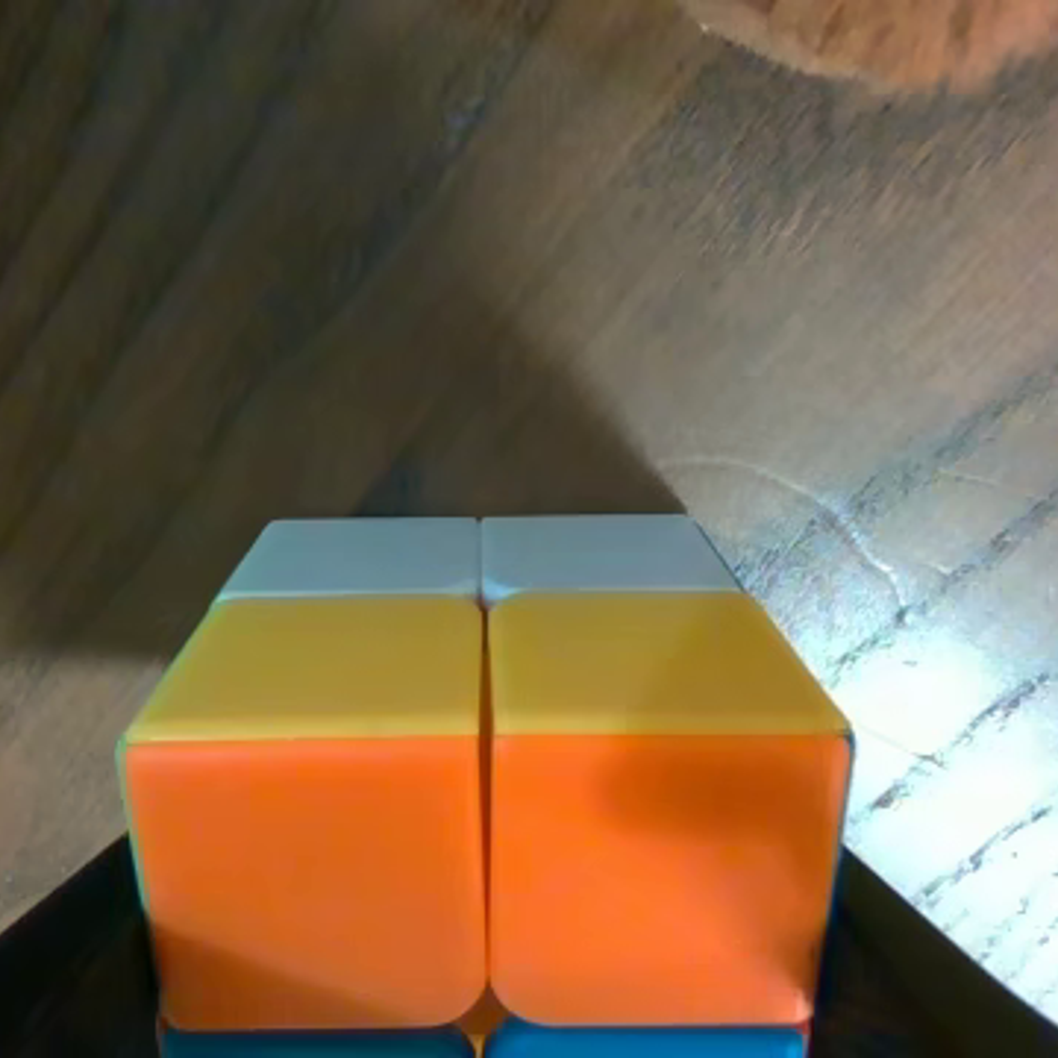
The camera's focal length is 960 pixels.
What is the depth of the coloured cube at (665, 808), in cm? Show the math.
True span ≈ 2.4 cm
Edges: (492, 808), (841, 808)
Apparent span = 841 - 492 = 349 px
Depth = focal length × true span / apparent span = 960 × 2.4 / 349 = 6.6 cm
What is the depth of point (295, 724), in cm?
6.5
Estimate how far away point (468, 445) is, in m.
0.109
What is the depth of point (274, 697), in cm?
6.9
